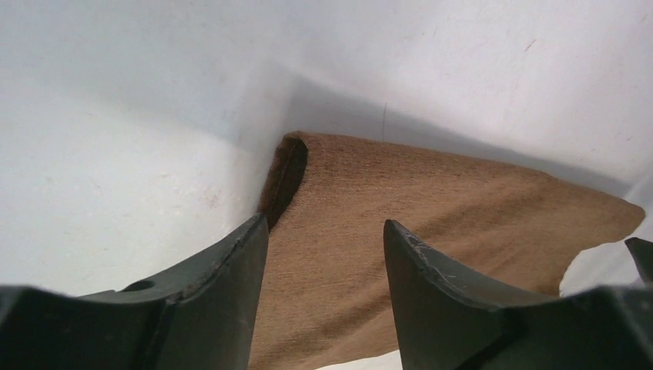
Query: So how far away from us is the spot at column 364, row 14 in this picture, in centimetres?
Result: Approx. 15.5 centimetres
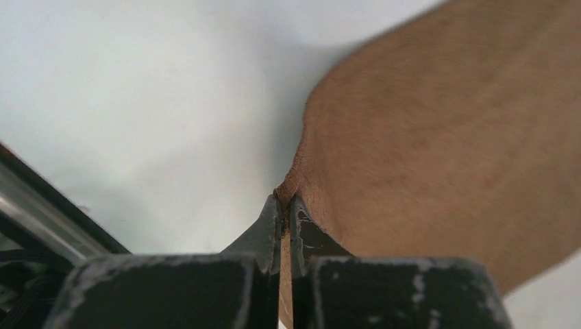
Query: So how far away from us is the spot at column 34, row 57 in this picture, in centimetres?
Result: Approx. 14.7 centimetres
